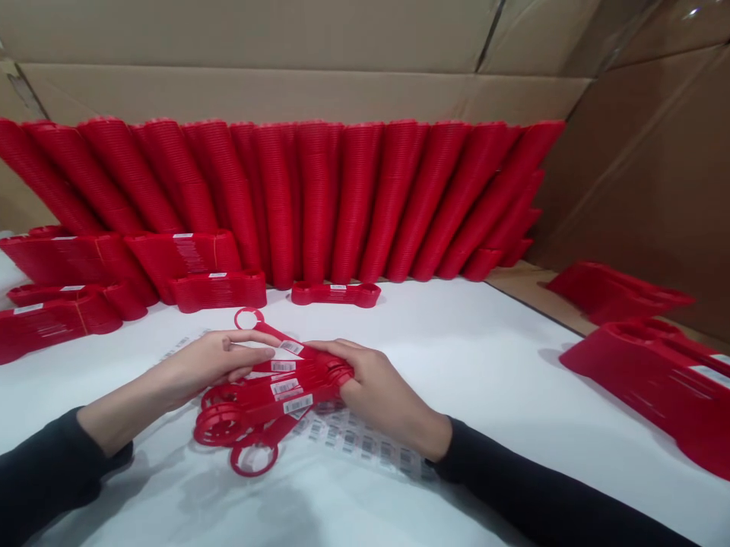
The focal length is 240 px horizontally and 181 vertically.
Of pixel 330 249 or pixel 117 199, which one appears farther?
pixel 330 249

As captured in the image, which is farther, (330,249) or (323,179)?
(330,249)

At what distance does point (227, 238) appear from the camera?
0.317 meters

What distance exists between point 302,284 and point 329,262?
92 mm

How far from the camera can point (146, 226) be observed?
283 millimetres

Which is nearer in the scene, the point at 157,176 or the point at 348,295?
the point at 157,176

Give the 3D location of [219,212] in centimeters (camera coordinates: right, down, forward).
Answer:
(-21.7, -12.6, 32.0)

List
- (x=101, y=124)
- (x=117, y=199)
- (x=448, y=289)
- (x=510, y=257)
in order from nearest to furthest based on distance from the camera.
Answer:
(x=101, y=124), (x=117, y=199), (x=448, y=289), (x=510, y=257)

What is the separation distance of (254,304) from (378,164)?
0.347 metres

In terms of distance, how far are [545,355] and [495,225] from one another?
27.6 centimetres

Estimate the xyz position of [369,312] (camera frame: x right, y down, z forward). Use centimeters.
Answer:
(0.5, 8.8, 42.4)

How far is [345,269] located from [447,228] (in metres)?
0.202

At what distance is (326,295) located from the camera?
41.4 cm

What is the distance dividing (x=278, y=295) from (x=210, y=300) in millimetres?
122

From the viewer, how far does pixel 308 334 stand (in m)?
0.348

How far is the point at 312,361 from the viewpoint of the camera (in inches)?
9.56

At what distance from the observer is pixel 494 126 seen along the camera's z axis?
1.281 feet

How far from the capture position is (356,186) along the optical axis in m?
0.368

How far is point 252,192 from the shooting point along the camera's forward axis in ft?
1.073

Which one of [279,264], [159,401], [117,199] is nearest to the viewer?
[159,401]

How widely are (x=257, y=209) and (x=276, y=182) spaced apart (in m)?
0.062

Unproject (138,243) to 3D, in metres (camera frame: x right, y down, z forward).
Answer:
(-0.310, -0.056, 0.262)

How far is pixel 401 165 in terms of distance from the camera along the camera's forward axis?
372mm
